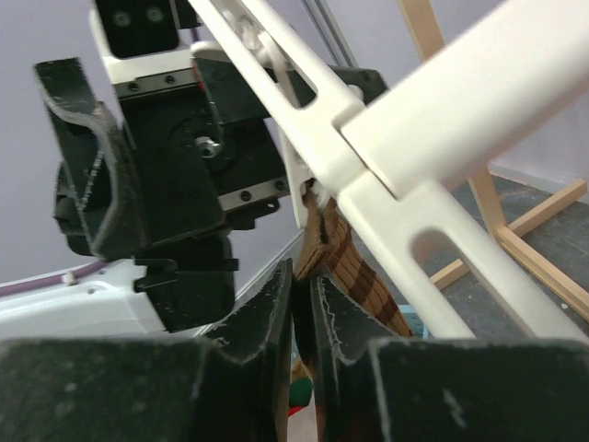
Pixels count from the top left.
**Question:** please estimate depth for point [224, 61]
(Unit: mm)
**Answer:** Looks like 226 millimetres.

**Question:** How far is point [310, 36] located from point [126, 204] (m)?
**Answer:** My estimate is 0.720 metres.

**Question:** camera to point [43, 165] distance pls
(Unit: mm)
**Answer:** The camera is 643 millimetres from point [43, 165].

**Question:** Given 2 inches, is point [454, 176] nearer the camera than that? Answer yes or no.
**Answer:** no

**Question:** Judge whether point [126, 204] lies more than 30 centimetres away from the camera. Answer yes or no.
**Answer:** no

